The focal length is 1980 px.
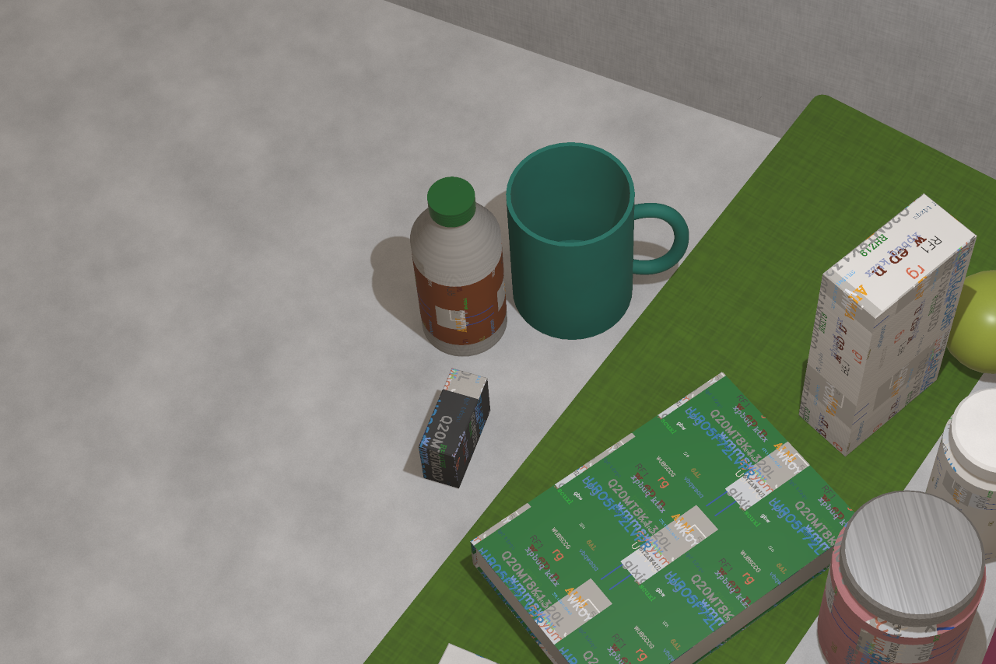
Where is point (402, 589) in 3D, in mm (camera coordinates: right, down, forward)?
(-60, 163, 1254)

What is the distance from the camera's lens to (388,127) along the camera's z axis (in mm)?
1452

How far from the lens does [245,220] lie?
55.62 inches

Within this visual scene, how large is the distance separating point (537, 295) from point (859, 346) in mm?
233

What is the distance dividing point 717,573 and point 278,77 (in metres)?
0.525

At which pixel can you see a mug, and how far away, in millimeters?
(575, 211), 1357 millimeters

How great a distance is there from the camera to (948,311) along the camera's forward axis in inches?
48.59

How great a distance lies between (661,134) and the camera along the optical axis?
1.437 m

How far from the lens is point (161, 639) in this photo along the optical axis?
1243mm

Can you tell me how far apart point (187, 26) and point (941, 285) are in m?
0.632

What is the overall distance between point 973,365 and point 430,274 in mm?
359

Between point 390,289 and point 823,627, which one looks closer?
point 823,627

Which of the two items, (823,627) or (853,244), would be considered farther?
(853,244)

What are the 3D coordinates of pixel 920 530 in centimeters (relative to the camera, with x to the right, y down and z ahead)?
(24.1, 11.3, 113.0)

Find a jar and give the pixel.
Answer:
(902, 583)

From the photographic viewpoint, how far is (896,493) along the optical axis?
1144 millimetres

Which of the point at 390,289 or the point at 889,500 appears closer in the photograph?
the point at 889,500

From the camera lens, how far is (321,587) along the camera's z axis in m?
1.258

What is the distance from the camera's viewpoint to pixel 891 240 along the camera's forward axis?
117.5 cm
